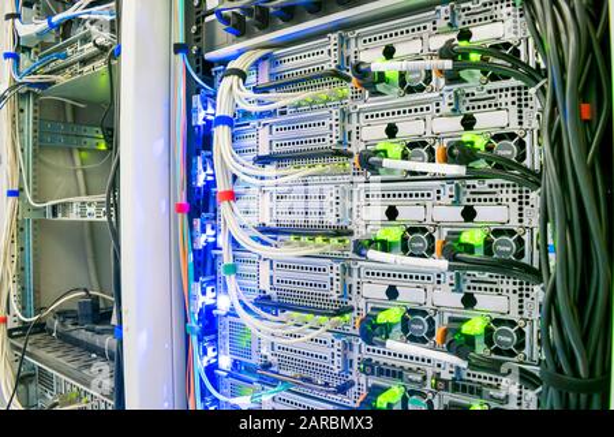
Straight-line distance, the surface at (575, 135) to the cable tie at (575, 383): 251 millimetres.
Straight-line distance, the surface at (474, 187) to the surface at (510, 23): 202 millimetres.
The camera is separated from the cable tie at (575, 383) by 502 millimetres.
